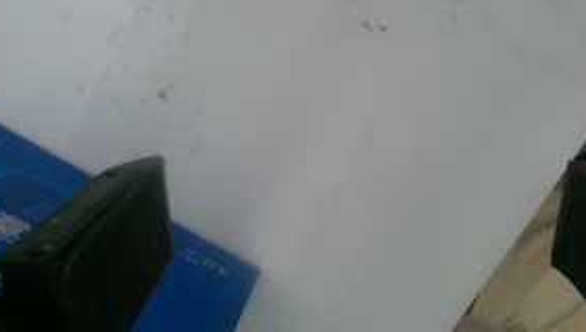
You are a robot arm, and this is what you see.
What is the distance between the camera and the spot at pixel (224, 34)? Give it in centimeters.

Estimated at 28.6 cm.

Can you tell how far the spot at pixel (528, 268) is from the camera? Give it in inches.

It's about 16.1 in away.

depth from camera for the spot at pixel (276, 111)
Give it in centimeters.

Maybe 29.1 cm.

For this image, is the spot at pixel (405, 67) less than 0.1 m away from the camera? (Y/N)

N

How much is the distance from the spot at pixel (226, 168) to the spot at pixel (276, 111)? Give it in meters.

Looks like 0.050 m.

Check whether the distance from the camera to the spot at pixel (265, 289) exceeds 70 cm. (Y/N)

N

